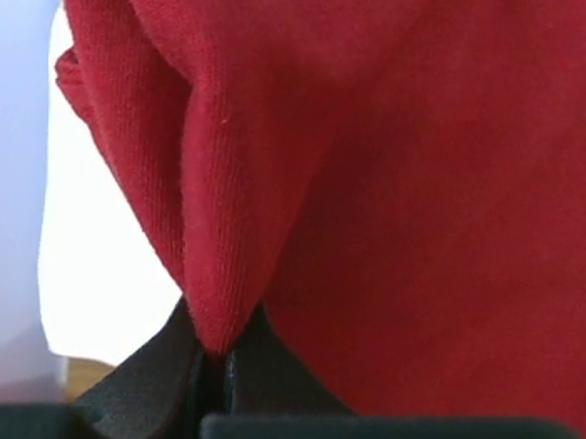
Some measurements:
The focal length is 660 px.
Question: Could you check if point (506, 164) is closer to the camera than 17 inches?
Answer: Yes

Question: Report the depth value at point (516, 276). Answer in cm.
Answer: 22.1

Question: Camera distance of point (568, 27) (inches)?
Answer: 8.7

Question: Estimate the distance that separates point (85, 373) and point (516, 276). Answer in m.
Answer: 0.328

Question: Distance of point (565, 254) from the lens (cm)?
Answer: 21.9

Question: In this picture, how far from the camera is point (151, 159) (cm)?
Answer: 11.0

